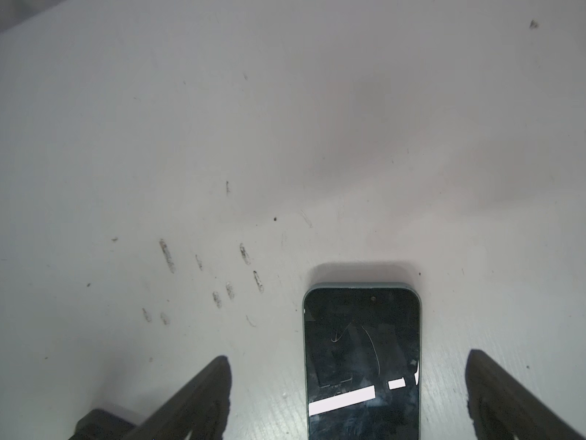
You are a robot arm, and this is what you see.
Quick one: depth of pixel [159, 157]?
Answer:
Depth: 17.6 cm.
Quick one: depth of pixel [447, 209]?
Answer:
Depth: 13.2 cm.
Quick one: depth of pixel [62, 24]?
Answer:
Depth: 19.0 cm.
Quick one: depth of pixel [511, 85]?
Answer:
Depth: 12.2 cm.
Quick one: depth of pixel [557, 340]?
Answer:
Depth: 11.7 cm.
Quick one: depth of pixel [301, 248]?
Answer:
Depth: 15.5 cm.
